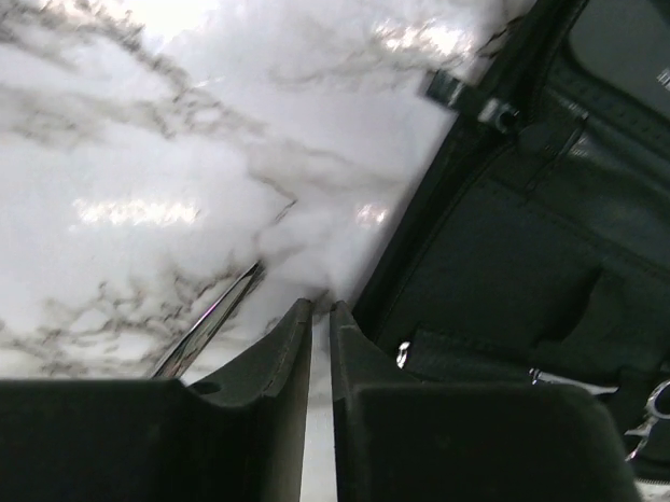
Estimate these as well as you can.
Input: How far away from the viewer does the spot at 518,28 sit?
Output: The spot at 518,28 sits about 123 mm away.
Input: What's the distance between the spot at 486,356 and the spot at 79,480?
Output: Just about 152 mm.
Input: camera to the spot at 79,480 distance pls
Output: Approximately 29 mm.
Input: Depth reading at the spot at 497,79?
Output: About 124 mm.
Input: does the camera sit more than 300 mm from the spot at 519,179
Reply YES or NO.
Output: NO.
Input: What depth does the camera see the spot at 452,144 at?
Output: Around 134 mm.
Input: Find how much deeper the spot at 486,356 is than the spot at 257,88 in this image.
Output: Roughly 37 mm.
